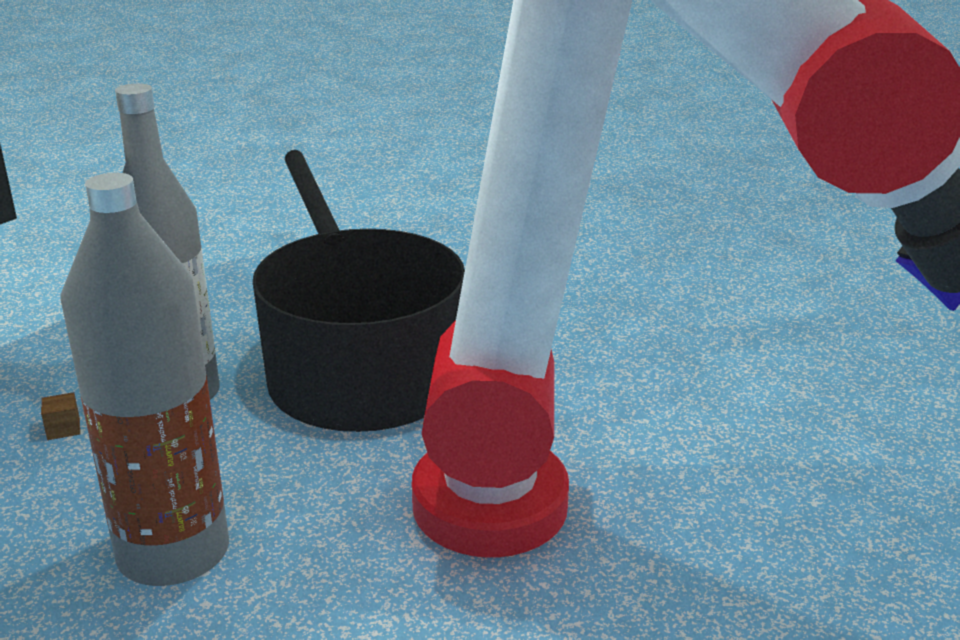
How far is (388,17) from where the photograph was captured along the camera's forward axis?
2.335m

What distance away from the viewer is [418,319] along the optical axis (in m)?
0.965

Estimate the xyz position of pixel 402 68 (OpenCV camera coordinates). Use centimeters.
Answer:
(-14.3, -46.3, 200.8)

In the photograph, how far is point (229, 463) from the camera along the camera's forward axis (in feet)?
3.151

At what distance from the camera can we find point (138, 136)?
0.921 m

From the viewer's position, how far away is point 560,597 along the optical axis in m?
0.818

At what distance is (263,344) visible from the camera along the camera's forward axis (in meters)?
1.021

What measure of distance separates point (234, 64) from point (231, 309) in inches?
37.75

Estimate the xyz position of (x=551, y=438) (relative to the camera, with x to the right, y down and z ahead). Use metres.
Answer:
(0.053, 0.088, 0.805)

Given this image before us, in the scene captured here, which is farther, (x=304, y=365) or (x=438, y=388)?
(x=304, y=365)

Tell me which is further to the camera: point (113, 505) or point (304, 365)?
point (304, 365)

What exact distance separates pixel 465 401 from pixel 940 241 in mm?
341

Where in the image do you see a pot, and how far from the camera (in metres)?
[353, 289], 1.145 metres

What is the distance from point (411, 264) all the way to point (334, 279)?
0.083 meters

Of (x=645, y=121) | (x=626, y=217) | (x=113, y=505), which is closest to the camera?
(x=113, y=505)

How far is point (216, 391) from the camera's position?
105.7 centimetres

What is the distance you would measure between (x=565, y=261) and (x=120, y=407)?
32.4 centimetres

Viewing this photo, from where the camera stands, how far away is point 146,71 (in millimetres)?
1983
